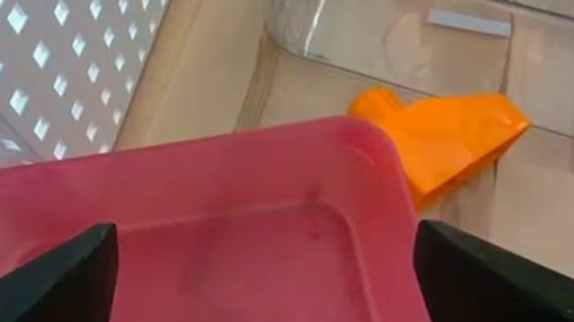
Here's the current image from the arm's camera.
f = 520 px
How far ahead along the tool axis is the pink tray at x=186, y=257 from the TCP? (in centimetres) Roughly is fine. Format: JSON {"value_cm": 12}
According to the camera on the gripper, do we move up or down to point at the pink tray at x=186, y=257? Format: JSON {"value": "down"}
Test item: indicate whether the pink tray at x=186, y=257 is located left or right of the gripper. Format: JSON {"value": "left"}
